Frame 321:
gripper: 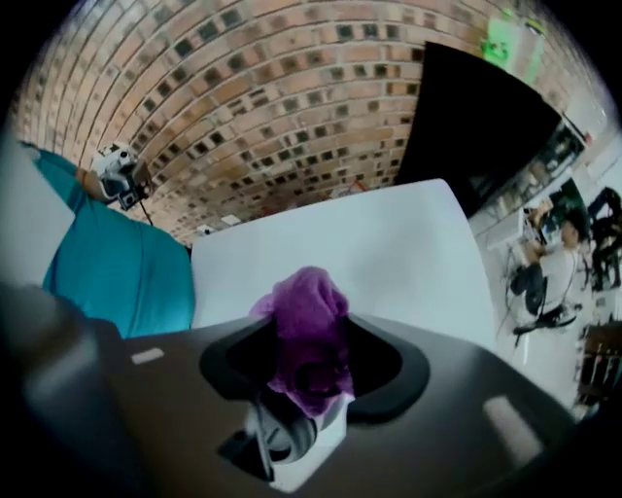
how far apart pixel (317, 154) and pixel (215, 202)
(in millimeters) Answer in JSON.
{"answer_mm": 598}
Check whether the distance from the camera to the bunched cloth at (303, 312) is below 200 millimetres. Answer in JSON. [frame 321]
{"answer": true}
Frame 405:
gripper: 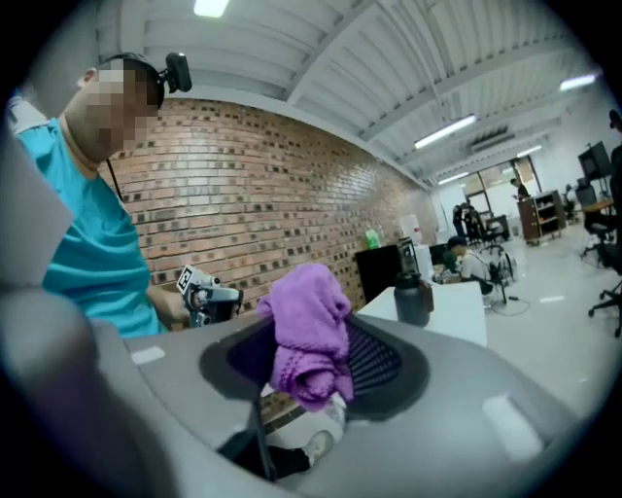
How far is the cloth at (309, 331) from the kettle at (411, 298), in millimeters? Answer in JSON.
{"answer_mm": 524}
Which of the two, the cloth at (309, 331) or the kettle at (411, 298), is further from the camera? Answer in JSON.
{"answer": "kettle"}
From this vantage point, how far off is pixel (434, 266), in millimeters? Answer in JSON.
{"answer_mm": 2226}
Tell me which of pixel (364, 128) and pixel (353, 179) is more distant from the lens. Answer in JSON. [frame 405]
{"answer": "pixel (364, 128)"}
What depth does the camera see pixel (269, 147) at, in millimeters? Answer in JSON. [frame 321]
{"answer_mm": 484}
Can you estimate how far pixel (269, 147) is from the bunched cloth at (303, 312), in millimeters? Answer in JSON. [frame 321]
{"answer_mm": 592}
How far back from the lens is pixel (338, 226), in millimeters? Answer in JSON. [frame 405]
{"answer_mm": 1251}
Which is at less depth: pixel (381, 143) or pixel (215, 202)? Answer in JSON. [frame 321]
{"answer": "pixel (381, 143)"}
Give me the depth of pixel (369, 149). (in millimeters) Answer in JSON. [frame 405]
{"answer_mm": 2089}
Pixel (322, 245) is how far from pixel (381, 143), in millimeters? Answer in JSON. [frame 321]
{"answer_mm": 535}
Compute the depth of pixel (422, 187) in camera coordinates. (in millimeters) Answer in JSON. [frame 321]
{"answer_mm": 318}
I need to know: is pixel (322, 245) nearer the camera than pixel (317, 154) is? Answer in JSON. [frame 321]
{"answer": true}
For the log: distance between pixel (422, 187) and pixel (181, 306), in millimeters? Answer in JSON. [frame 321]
{"answer_mm": 711}
